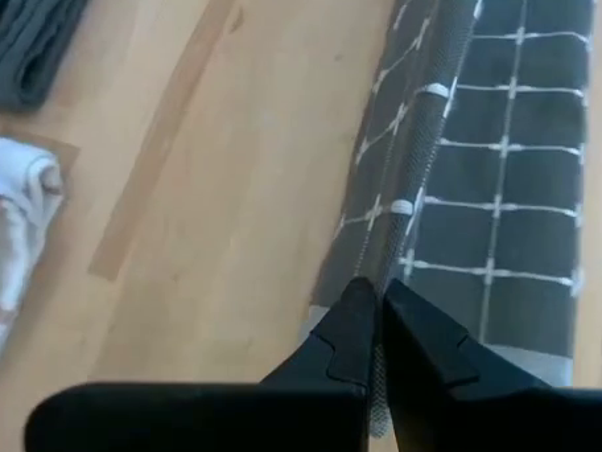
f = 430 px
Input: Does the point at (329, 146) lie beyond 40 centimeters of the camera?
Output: no
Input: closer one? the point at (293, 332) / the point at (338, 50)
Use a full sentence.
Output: Looking at the point at (293, 332) and the point at (338, 50), what sits nearer the lens is the point at (293, 332).
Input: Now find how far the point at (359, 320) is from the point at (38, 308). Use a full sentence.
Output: Measured point to point, the point at (38, 308) and the point at (359, 320) are 18 centimeters apart.
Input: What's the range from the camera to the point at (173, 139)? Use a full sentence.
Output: The distance between the lens and the point at (173, 139) is 22 centimeters.
